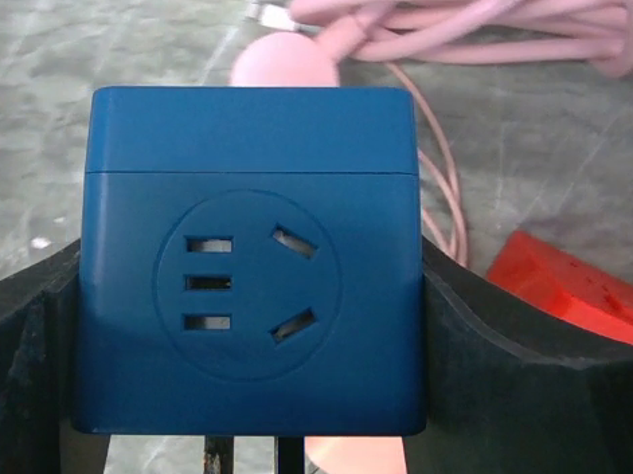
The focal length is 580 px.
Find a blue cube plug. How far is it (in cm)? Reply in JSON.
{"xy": [250, 337], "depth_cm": 9.3}
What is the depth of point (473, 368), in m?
0.074
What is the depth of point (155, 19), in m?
0.238
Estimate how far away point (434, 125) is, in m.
0.232
